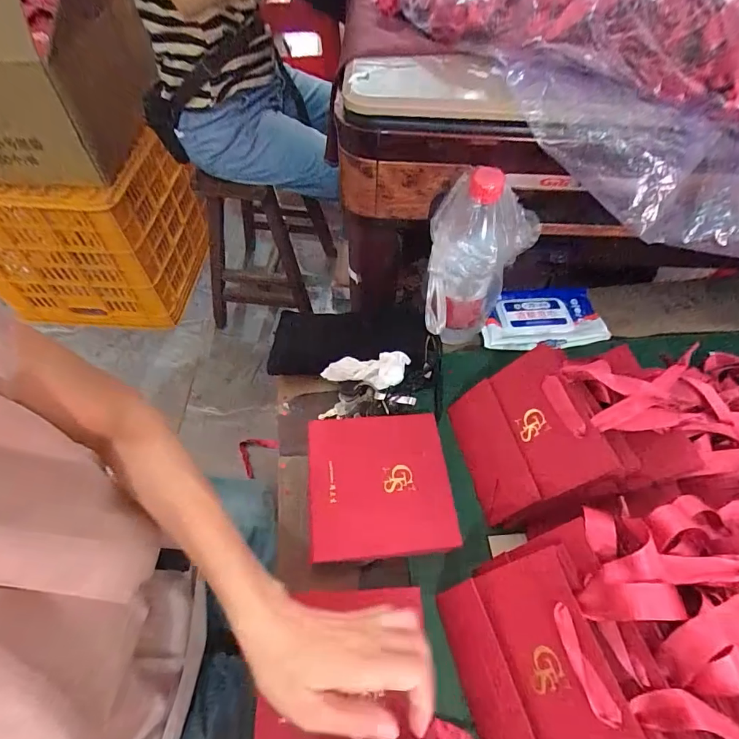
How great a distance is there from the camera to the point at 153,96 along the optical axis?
811 mm

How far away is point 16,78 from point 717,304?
1.217 meters

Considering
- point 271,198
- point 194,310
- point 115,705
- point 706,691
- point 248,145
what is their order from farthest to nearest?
point 194,310, point 271,198, point 248,145, point 115,705, point 706,691

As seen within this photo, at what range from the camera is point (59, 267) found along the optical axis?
101.3cm

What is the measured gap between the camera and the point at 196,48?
0.687 m

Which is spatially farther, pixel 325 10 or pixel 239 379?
pixel 325 10

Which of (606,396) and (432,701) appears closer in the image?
(432,701)

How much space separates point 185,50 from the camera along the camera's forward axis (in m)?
0.699

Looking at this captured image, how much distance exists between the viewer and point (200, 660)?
0.419 meters

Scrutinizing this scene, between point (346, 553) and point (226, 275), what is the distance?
2.796 ft

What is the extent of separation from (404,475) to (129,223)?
0.895 meters

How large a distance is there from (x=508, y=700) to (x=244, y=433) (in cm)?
82.1

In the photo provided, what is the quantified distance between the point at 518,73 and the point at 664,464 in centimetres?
37.0

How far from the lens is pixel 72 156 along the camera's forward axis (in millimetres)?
842

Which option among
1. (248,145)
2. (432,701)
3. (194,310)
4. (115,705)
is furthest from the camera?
(194,310)

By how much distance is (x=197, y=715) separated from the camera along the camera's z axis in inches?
15.86

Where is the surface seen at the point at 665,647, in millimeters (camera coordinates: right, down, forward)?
(182, 171, 258)

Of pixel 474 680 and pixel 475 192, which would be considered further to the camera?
pixel 475 192

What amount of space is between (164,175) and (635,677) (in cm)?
125.6

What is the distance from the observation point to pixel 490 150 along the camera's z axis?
15.84 inches

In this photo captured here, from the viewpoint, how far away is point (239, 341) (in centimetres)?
115.6

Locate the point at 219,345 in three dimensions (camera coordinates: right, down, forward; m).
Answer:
(-0.414, -0.065, 1.157)

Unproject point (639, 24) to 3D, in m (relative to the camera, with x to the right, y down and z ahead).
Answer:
(0.235, -0.300, 0.365)
